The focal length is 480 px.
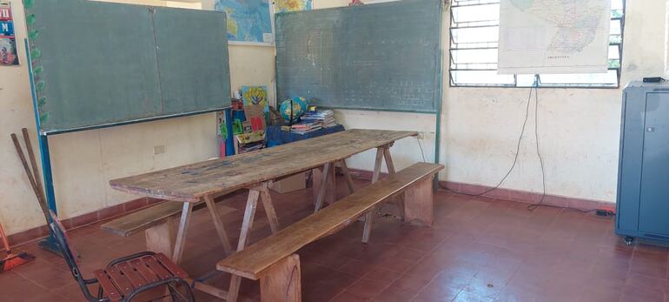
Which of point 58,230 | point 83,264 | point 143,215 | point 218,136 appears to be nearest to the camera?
point 58,230

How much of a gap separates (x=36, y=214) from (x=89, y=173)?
1.66 ft

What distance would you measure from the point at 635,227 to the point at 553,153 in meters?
1.09

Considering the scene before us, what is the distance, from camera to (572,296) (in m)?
2.80

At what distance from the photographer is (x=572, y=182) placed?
4.36 meters

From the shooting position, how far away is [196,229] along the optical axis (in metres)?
4.05

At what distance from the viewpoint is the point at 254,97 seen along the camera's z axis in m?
5.48

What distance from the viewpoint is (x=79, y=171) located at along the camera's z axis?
13.3 ft

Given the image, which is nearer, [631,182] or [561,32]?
[631,182]

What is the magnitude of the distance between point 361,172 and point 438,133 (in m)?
1.18

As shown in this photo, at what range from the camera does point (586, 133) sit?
423 cm

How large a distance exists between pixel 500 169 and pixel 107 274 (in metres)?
3.67

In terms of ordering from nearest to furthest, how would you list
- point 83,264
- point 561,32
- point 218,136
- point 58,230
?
point 58,230, point 83,264, point 561,32, point 218,136

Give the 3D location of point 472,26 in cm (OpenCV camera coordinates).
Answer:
(134, -121, 464)

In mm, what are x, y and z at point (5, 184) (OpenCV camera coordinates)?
(-2506, 252, 3639)

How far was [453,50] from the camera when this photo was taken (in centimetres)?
480

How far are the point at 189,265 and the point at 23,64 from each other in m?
2.02

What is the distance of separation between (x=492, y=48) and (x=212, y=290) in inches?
131

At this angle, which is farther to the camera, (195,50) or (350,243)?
(195,50)

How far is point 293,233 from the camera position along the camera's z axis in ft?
8.51

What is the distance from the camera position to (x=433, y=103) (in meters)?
4.81

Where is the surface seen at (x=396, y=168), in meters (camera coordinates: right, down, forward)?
(0.71, 0.20, 5.46)

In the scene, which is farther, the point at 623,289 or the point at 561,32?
the point at 561,32
